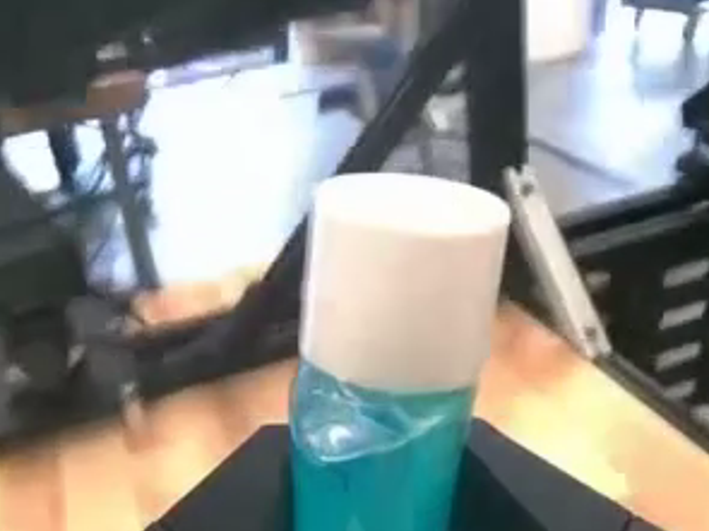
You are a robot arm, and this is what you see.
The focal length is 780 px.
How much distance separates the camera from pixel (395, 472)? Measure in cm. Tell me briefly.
From the viewpoint of this photo, pixel (395, 472) is 8.9 cm away.
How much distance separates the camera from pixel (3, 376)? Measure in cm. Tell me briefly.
From the viewpoint of this photo, pixel (3, 376) is 54.5 cm away.
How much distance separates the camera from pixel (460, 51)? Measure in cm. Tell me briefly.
From the viewpoint of this photo, pixel (460, 51) is 54.9 cm away.
